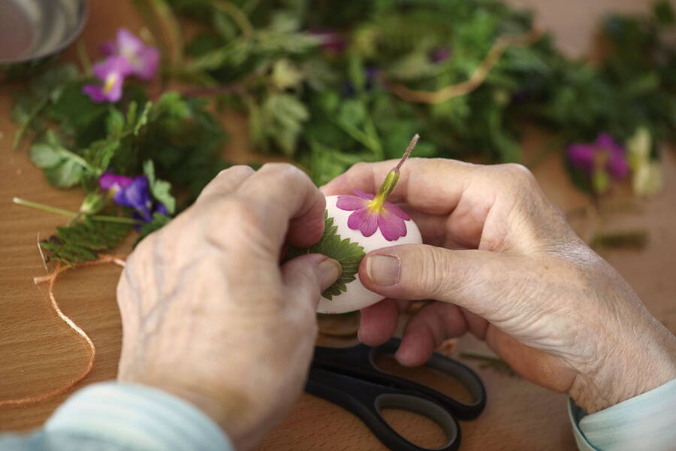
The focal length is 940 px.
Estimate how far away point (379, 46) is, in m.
0.548
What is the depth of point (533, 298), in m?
0.353
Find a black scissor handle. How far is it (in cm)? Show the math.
Position in the image: (372, 373)
Edge pixels: (315, 349), (485, 395)
Size in pixels = √((485 - 315)² + (395 - 349)²) = 176 px
Real size ≈ 7.3 cm
Depth = focal length · real size / size in pixels = 940 · 7.3 / 176 = 39.0 cm
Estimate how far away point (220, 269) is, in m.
0.299
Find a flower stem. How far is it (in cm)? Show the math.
Position in the image: (73, 213)
Edge pixels: (12, 200), (143, 222)
Size in pixels = √((143 - 12)² + (222 - 200)²) = 133 px
Real size ≈ 5.8 cm
Depth = focal length · real size / size in pixels = 940 · 5.8 / 133 = 41.0 cm
